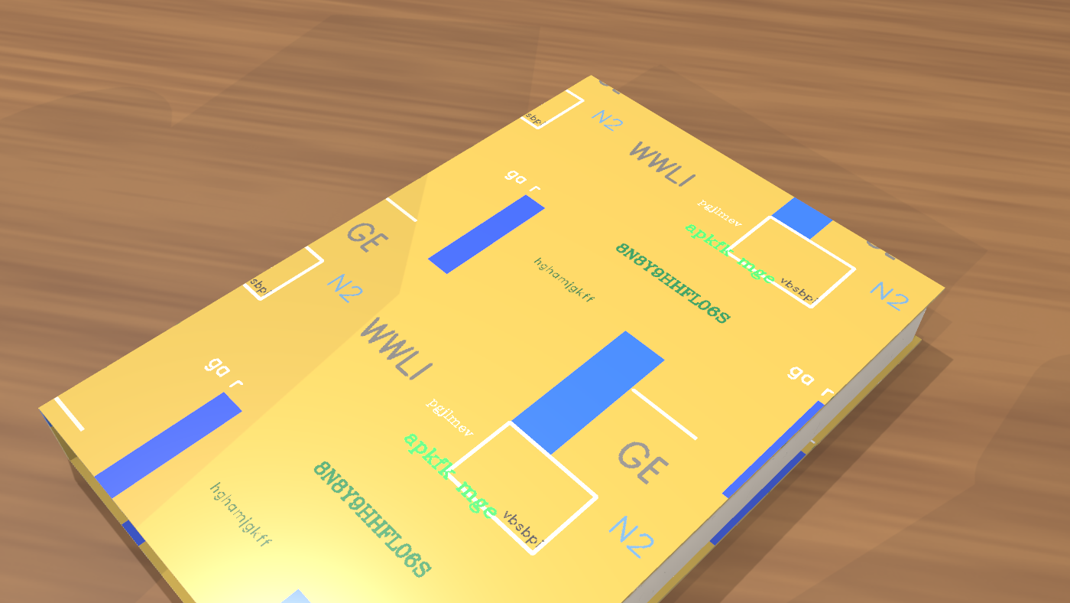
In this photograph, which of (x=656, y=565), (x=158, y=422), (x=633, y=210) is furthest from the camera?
(x=633, y=210)

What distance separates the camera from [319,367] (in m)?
0.228

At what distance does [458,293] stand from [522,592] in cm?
7.7

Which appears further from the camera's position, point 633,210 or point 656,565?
point 633,210

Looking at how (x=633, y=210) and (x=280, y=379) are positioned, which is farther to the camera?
(x=633, y=210)

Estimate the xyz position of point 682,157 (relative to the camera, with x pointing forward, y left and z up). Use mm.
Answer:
(276, -39, 38)

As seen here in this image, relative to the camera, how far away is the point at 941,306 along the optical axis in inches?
10.58

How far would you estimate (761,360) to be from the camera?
230 millimetres

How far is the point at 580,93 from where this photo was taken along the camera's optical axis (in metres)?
0.294

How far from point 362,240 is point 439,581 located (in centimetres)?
9.3

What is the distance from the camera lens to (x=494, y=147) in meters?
0.278

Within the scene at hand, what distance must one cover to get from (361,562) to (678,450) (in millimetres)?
68

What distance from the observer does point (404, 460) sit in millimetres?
212

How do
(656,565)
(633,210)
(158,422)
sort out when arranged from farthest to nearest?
(633,210), (158,422), (656,565)

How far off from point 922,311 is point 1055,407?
42 millimetres

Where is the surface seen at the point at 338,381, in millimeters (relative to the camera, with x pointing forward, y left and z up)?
(225, 43, -17)

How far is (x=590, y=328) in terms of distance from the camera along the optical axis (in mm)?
236

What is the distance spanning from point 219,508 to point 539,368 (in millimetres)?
72

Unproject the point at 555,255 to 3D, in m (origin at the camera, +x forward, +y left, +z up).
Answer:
(0.251, -0.005, 0.011)

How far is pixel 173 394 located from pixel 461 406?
0.203 ft

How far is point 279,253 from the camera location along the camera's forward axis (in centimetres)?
27.9

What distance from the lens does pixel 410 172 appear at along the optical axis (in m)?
0.301

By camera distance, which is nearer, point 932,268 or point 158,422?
point 158,422
